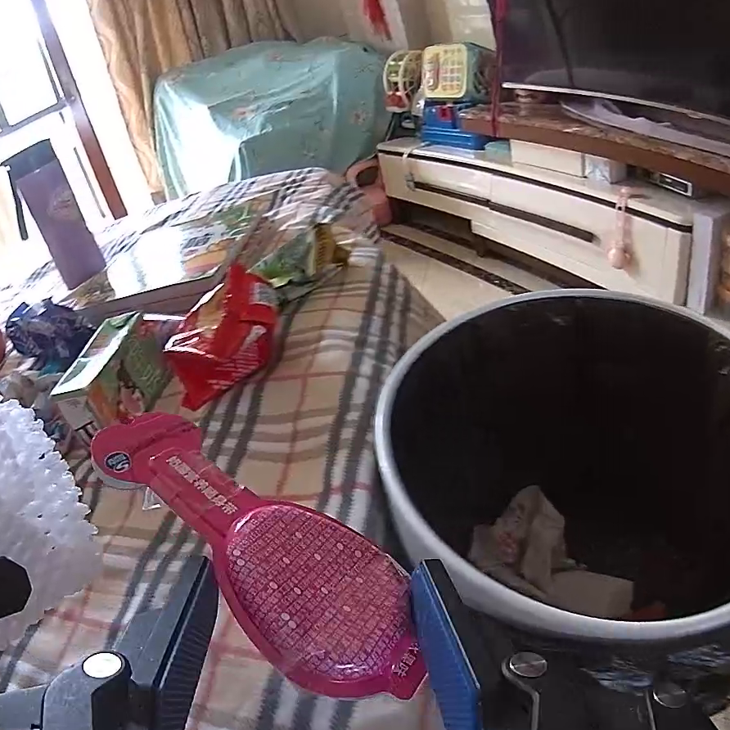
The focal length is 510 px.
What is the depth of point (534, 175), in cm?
104.0
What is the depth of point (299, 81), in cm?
152.3
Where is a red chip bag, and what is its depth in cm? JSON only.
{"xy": [219, 344], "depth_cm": 25.7}
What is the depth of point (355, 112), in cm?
150.8
